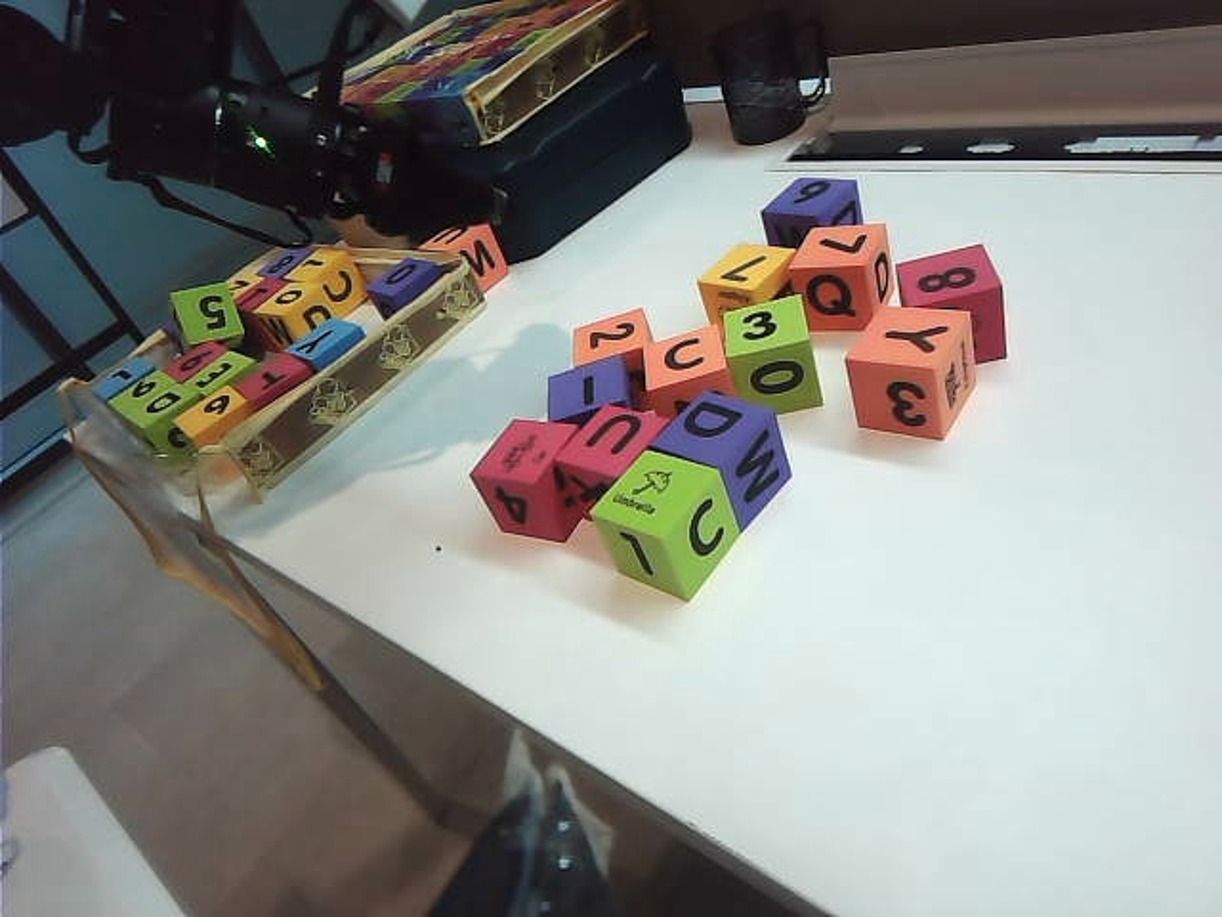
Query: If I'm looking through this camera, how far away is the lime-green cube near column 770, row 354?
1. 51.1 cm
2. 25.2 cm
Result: 1
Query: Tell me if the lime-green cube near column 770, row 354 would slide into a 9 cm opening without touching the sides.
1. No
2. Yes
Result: 2
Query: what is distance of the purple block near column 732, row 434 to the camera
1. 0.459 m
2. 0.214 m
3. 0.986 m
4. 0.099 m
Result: 1
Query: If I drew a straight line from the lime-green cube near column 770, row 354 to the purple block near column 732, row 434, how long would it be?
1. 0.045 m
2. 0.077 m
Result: 2
